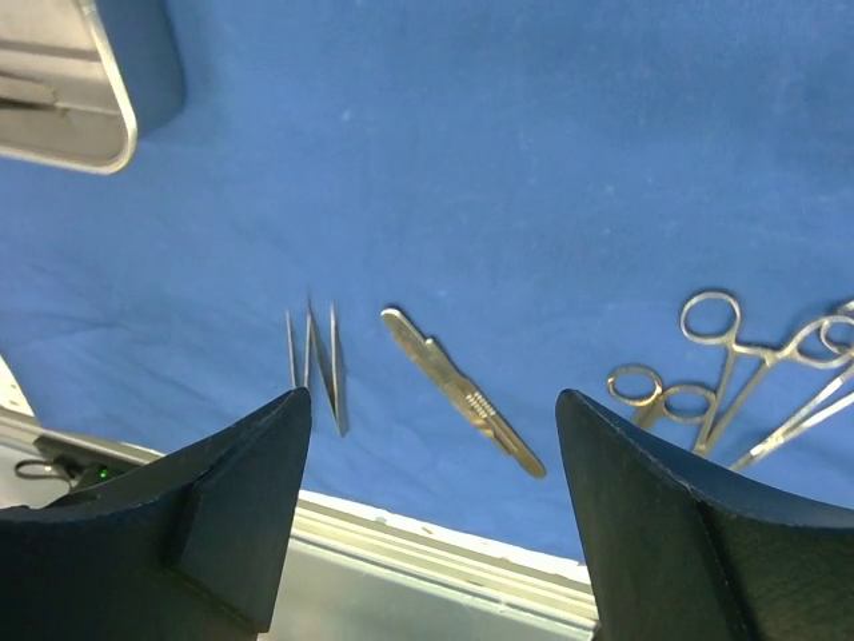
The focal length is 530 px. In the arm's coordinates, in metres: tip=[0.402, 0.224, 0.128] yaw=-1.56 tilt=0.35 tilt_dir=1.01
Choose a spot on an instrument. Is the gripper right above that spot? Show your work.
Instrument: pixel (424, 353)
Spot straight below the gripper: (507, 216)
Gap right in the image ≈ -0.038 m
Gap up in the image ≈ -0.088 m
Image right, in the arm's axes = (cos(yaw), sin(yaw)) = (cos(-1.56), sin(-1.56)) = (0.011, -1.000)
Image up, in the arm's axes = (-sin(yaw), cos(yaw)) = (1.000, 0.011)
Move = gap right × image right + gap up × image up = -0.038 × (0.011, -1.000) + (-0.088) × (1.000, 0.011) = (-0.088, 0.037) m
Goal = tip + move = (0.402, 0.224) + (-0.088, 0.037) = (0.314, 0.261) m
Length of the move = √((-0.088)² + 0.037²) = 0.095 m
Lined up (within 0.02 m)? 0.095 ≥ 0.02, so no
